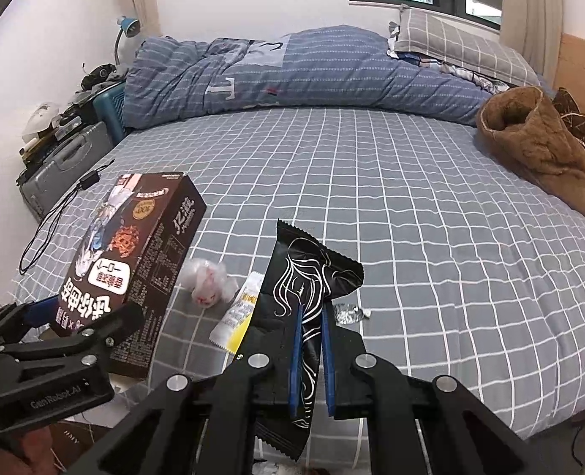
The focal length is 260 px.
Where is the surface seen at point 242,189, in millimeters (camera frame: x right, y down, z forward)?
(-98, -93, 497)

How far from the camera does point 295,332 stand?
0.296ft

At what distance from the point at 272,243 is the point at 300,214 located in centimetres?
7.4

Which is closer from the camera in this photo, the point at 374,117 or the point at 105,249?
the point at 105,249

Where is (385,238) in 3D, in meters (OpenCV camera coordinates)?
(0.136, 0.001, 0.365)

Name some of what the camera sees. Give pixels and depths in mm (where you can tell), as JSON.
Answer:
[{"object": "checked bed", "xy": [434, 224], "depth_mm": 374}, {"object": "grey suitcase", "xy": [67, 161]}, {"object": "brown padded garment", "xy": [544, 149]}, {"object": "folded blue quilt", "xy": [307, 77], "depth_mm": 757}]

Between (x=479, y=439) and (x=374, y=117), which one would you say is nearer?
(x=479, y=439)

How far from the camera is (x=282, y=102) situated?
0.857m

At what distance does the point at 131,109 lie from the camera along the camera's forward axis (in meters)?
0.823

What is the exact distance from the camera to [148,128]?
935 mm

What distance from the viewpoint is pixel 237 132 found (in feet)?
2.469

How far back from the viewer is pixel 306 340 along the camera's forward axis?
0.109 meters

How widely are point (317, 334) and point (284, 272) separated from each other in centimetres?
3.7

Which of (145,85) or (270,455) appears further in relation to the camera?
(145,85)

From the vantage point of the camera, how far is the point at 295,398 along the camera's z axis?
0.204 feet

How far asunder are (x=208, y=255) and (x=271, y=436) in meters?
0.316

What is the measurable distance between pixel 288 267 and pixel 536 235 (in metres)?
0.489

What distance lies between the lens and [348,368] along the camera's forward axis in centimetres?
7.1
